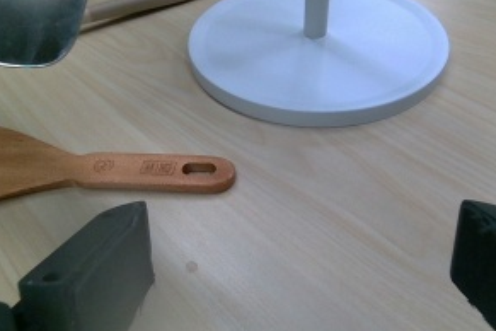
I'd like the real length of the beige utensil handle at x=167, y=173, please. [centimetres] 9.7cm
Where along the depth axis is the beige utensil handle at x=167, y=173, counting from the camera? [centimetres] 21.4cm
